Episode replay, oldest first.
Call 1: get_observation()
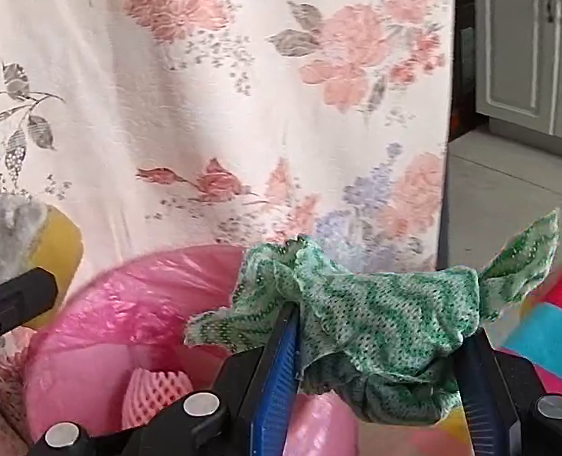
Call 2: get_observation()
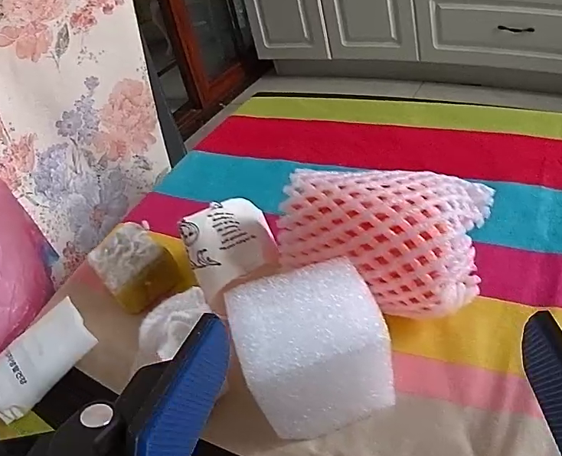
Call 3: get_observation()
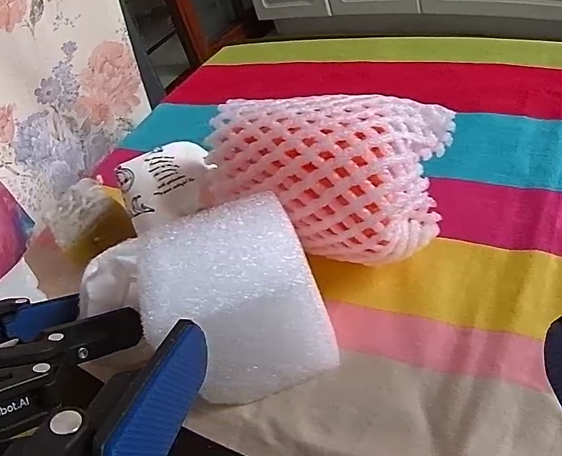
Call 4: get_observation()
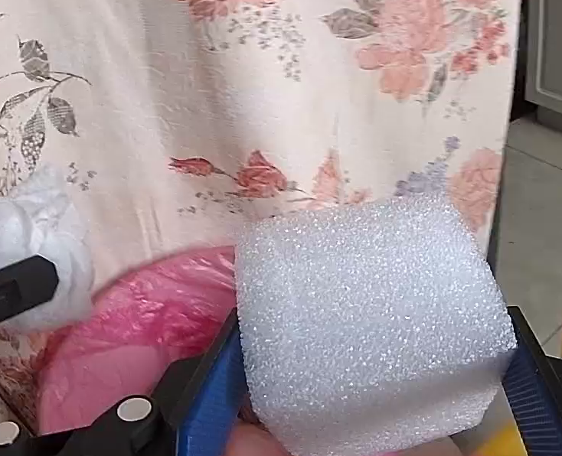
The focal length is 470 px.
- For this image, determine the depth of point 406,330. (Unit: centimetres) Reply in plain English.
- The distance between the camera and point 406,330 comes out to 10.2 centimetres.
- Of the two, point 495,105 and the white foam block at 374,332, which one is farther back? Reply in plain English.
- Of the two, point 495,105 and the white foam block at 374,332, the farther is point 495,105.
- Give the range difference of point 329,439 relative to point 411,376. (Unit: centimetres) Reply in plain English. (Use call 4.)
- The front-to-back separation from point 411,376 back to point 329,439 is 2.2 centimetres.
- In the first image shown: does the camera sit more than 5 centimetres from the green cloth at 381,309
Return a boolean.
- true
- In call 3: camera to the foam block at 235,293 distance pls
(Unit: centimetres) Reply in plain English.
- Seen from the camera, the foam block at 235,293 lies at a depth of 15.6 centimetres.
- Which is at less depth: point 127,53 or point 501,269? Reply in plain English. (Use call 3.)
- Depth-wise, of point 127,53 and point 501,269, the nearer is point 501,269.
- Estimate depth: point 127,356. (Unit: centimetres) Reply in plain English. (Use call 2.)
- The camera depth at point 127,356 is 29.2 centimetres.
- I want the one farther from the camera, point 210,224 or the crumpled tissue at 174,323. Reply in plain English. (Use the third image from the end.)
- Of the two, point 210,224 and the crumpled tissue at 174,323, the farther is point 210,224.
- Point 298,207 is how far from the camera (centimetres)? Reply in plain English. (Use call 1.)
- Point 298,207 has a depth from the camera of 48.0 centimetres.
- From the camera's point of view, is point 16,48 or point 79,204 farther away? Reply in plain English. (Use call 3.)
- Between point 79,204 and point 16,48, the one lying at greater depth is point 16,48.
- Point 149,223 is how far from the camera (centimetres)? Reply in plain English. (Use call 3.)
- The picture puts point 149,223 at a depth of 23.4 centimetres.
